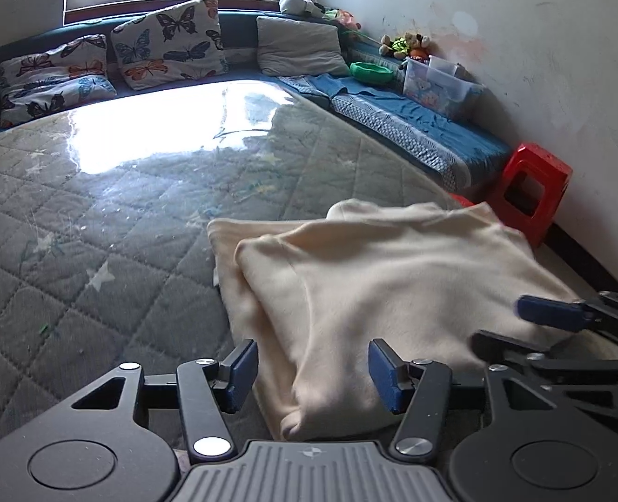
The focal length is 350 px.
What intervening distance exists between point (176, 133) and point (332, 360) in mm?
338

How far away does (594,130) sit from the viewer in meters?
1.234

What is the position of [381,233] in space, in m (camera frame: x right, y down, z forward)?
(0.055, -0.014, 0.258)

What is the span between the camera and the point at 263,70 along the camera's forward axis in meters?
1.845

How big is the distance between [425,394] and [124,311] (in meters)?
0.179

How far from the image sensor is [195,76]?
161.3cm

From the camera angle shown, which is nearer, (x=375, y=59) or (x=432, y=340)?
(x=432, y=340)

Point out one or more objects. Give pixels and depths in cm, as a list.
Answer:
- soft knit garment (386,271): 22.1 cm

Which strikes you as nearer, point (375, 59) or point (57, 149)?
point (57, 149)

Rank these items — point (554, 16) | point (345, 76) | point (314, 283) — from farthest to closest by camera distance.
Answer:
point (345, 76), point (554, 16), point (314, 283)

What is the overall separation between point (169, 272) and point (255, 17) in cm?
213.1

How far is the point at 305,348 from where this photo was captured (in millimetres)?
159

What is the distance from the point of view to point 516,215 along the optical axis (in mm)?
1431

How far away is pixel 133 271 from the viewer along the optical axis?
0.701ft

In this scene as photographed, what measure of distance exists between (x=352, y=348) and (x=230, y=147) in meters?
0.277

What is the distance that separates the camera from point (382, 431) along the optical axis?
158 mm

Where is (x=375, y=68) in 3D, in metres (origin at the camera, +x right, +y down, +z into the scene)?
(0.410, -1.150, 1.930)

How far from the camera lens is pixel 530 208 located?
1.427 meters
